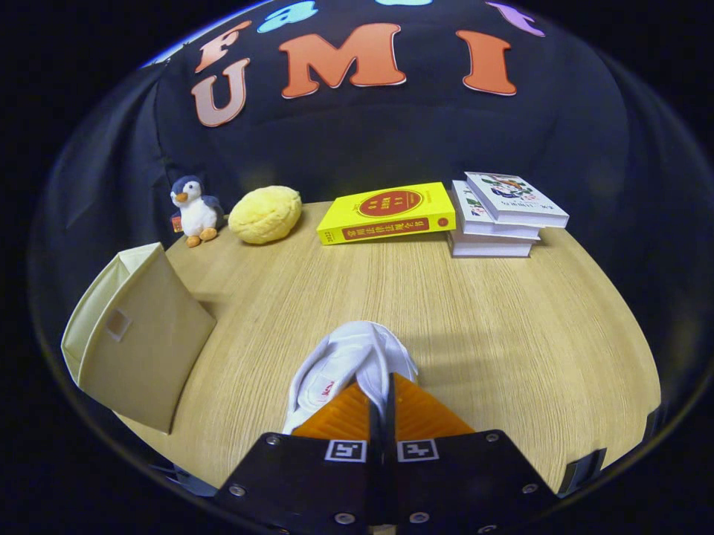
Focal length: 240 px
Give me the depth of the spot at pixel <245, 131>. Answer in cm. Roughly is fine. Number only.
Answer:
63
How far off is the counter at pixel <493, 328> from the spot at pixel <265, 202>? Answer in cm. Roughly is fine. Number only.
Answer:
49
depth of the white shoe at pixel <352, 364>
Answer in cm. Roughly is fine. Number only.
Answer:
14
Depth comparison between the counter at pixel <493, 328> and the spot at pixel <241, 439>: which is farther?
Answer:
counter at pixel <493, 328>
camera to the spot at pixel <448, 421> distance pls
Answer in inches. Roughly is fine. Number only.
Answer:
3
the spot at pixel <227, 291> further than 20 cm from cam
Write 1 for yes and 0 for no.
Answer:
1
